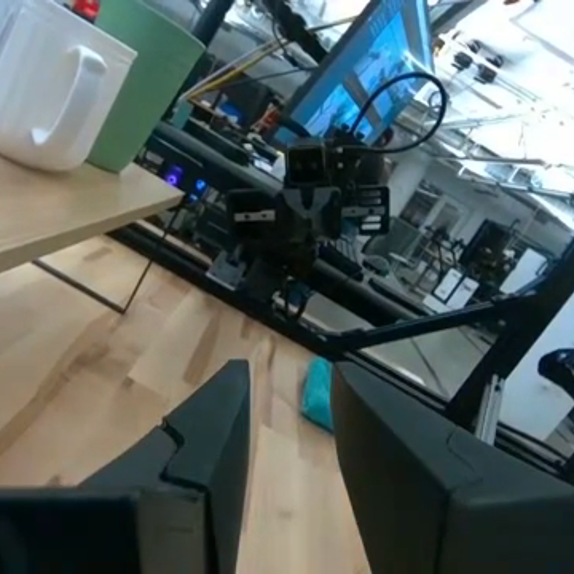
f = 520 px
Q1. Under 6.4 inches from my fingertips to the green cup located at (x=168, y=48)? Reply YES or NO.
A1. NO.

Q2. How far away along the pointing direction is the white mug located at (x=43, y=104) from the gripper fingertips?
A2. 8.5 inches.

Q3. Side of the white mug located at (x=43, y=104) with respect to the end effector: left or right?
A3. Left.

